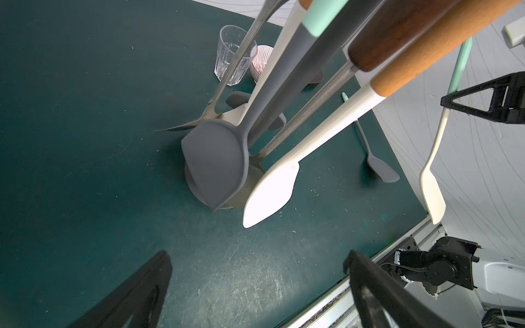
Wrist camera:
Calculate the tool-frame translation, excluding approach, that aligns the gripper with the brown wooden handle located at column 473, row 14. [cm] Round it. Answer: It's 8 centimeters right and 10 centimeters up.
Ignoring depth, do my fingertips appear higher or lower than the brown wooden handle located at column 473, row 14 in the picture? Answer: The fingertips are lower in the picture.
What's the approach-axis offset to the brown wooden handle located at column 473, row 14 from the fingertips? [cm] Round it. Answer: 2 centimeters ahead.
